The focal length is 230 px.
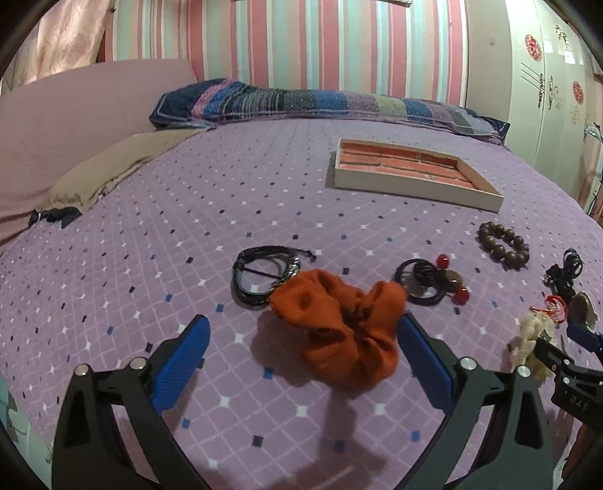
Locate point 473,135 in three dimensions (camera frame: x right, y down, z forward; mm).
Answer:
(1042, -677, 1001)

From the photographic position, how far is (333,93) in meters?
1.03

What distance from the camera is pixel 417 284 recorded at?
200 mm

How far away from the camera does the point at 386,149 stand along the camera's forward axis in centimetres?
52.2

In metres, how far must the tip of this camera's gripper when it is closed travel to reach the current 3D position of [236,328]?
0.07

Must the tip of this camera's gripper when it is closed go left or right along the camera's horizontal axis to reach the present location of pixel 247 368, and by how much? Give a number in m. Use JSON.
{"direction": "left", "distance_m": 0.038}

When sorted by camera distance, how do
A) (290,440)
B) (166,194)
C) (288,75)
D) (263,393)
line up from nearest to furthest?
(290,440) → (263,393) → (166,194) → (288,75)

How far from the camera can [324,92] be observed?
1081mm

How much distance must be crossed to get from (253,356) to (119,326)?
135 millimetres

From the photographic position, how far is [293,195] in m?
0.34

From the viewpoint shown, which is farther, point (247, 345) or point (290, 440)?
point (247, 345)

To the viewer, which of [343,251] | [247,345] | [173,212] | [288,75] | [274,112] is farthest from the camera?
[288,75]

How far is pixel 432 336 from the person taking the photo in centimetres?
15.8

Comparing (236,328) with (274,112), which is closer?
(236,328)

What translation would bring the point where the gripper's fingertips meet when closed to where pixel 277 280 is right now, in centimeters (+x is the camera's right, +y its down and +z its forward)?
(-2.1, -0.5, 7.5)

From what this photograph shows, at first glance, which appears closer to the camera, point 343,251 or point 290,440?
point 290,440

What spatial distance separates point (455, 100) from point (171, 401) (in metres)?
2.27

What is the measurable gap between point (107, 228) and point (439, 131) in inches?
55.65

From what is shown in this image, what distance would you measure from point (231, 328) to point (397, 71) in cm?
197.3

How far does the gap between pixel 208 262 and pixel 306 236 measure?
0.11 metres

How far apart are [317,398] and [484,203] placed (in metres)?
0.41

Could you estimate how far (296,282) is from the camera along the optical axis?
0.15 m

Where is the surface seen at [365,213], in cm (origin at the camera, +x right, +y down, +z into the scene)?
(8.6, -4.5, 30.2)

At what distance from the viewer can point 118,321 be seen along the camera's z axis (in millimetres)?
161

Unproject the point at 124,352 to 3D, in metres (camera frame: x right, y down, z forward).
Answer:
(-0.151, 0.090, 0.139)

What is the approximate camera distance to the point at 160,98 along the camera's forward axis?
3.281 ft

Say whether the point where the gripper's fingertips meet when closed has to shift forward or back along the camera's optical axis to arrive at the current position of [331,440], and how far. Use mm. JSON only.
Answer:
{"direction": "back", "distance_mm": 22}
